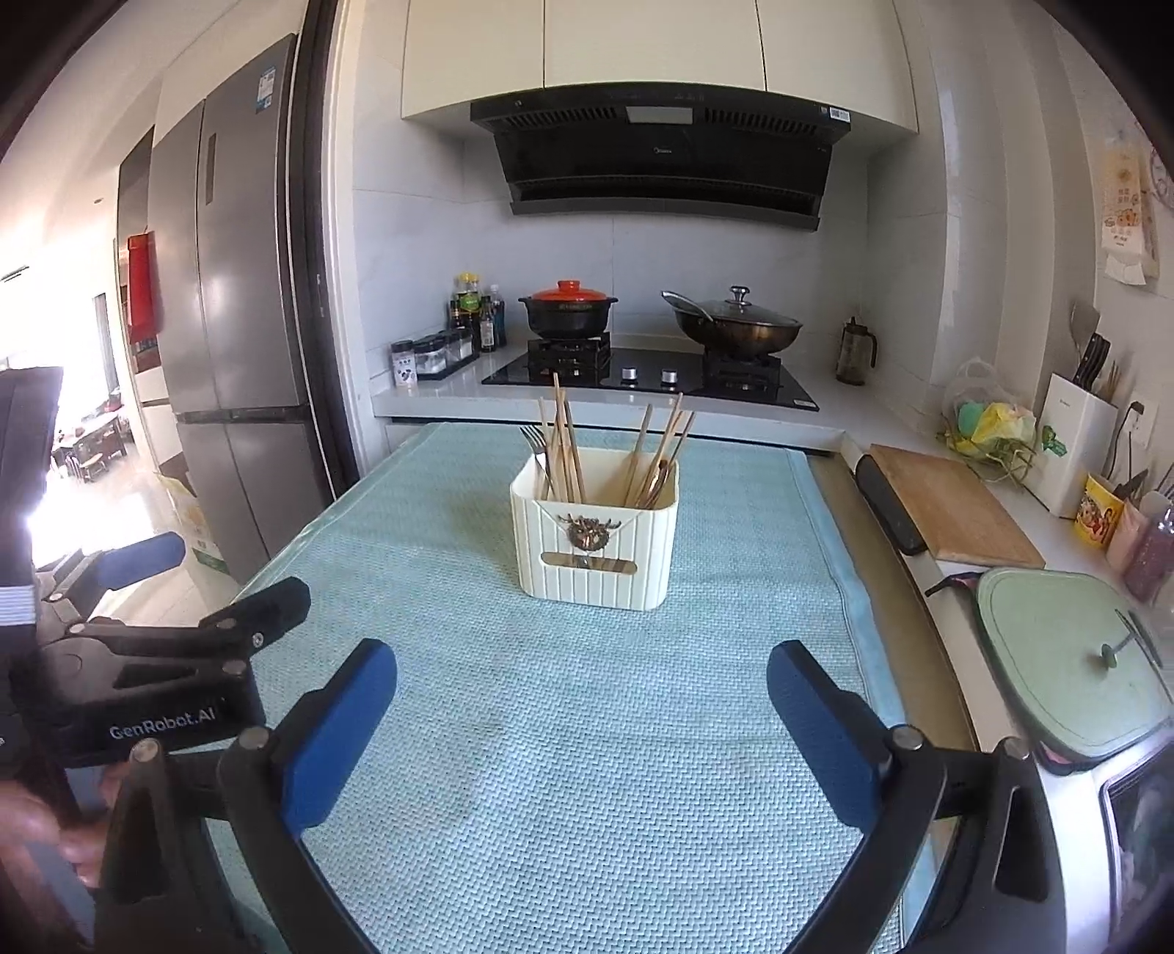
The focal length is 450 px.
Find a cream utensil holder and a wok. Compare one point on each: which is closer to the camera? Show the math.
Cream utensil holder: pixel (593, 555), depth ≈ 43.5 cm
Wok: pixel (739, 329), depth ≈ 88.1 cm
Comparison: 43.5 < 88.1
Answer: cream utensil holder
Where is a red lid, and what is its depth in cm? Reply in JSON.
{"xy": [569, 289], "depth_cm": 102.0}
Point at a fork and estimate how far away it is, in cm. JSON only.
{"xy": [540, 448], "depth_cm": 51.2}
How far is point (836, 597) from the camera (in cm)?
46.1
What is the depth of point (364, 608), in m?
0.461
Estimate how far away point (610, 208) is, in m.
1.061
